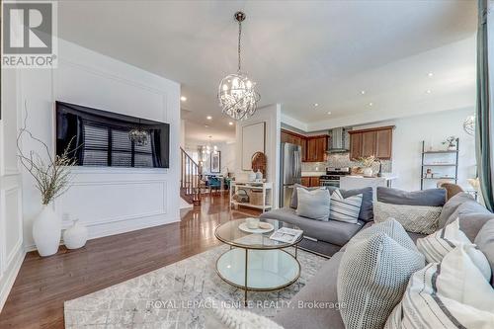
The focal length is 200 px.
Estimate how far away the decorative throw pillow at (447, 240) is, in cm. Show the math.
Opposite edges: (421, 253), (463, 231)
True span ≈ 24.1 cm
Span in the image = √((463 - 421)² + (253 - 231)²) = 47 px
Depth = focal length · true span / span in the image = 200 · 24.1 / 47 = 102.6 cm
